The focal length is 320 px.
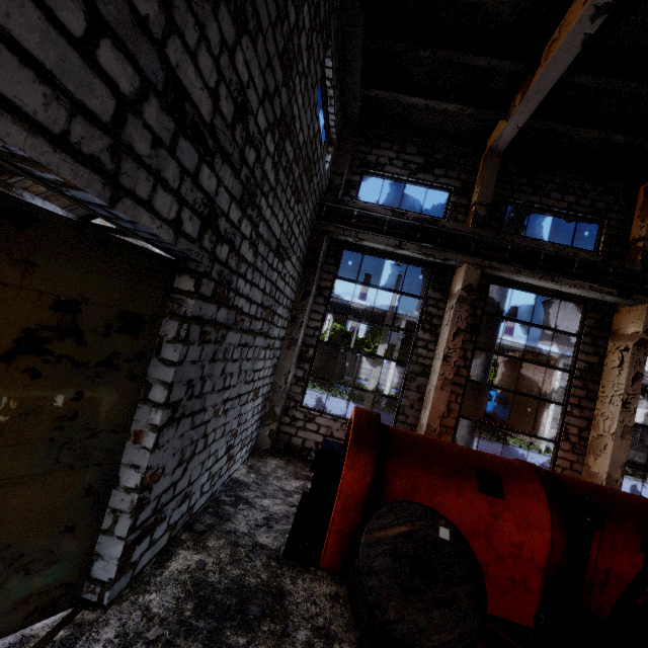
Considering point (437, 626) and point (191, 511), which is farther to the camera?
point (191, 511)

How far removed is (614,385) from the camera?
868cm

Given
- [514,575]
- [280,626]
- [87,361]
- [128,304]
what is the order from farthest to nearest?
[514,575]
[280,626]
[128,304]
[87,361]

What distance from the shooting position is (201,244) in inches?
138

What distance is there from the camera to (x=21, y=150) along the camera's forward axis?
5.27 feet

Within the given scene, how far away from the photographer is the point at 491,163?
9.41 m

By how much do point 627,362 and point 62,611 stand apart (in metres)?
11.9

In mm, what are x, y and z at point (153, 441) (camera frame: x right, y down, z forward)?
(-1870, 1293, 3551)

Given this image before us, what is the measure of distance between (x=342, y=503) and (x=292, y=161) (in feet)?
19.0

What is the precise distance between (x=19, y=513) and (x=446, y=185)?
11288 mm

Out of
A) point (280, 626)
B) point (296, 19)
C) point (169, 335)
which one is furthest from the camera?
point (296, 19)

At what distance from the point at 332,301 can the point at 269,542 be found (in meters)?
24.4

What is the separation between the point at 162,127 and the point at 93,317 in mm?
1853

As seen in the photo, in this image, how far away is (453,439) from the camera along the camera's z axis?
9.34m

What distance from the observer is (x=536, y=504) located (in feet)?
16.8

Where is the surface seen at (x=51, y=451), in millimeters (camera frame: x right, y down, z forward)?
(-2546, 1186, 3023)

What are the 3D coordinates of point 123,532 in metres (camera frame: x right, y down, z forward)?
(-2.17, 2.24, 3.49)

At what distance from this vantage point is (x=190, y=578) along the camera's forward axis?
4.21 meters

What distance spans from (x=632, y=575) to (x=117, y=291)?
7.87 meters

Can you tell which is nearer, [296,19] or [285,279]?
[296,19]

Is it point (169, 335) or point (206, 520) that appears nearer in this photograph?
point (169, 335)

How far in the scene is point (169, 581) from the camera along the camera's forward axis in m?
4.08

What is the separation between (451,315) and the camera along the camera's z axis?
352 inches
